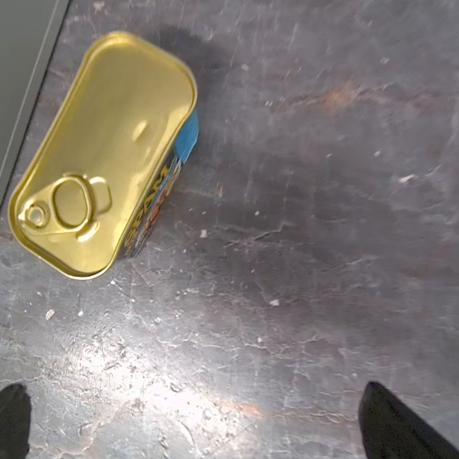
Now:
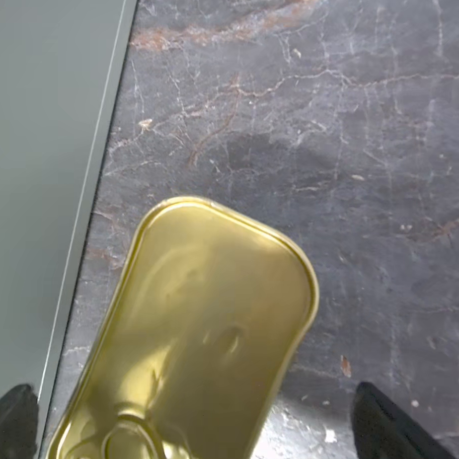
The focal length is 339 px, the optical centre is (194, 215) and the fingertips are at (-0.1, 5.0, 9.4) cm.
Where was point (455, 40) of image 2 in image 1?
out of view
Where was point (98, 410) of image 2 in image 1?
[50, 173]
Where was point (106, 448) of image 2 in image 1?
[54, 195]
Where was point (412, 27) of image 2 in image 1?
out of view
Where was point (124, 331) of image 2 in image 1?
[72, 121]
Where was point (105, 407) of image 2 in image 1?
[55, 171]
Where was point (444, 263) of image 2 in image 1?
[286, 128]
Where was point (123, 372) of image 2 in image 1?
[69, 147]
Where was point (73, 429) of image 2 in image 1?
[30, 185]
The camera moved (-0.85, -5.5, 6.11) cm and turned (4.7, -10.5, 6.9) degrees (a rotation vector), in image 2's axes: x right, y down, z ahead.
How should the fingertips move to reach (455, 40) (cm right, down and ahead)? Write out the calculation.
Same point in image 1: out of view, so can't triangulate
Depth by eye ≈ 12.8 cm
Right of the camera ≈ 9.9 cm
Down from the camera ≈ -6.2 cm
From the fingertips = (right, down, depth) - fingertips = (9.9, -6.2, 12.8) - (-0.1, 5.0, 9.4) = (10.0, -11.2, 3.4) cm
Would closing now pinch that exact spot? no
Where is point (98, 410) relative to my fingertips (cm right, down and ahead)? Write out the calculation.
Same point in image 1: (50, 173)
Lens distortion: small, but non-square pixels can throw off triangulation
Depth by eye ≈ 10.3 cm
Right of the camera ≈ -2.9 cm
Down from the camera ≈ 5.6 cm
From the fingertips = (right, down, depth) - fingertips = (-2.9, 5.6, 10.3) - (-0.1, 5.0, 9.4) = (-2.8, 0.6, 0.9) cm
Would closing now pinch that exact spot? maybe
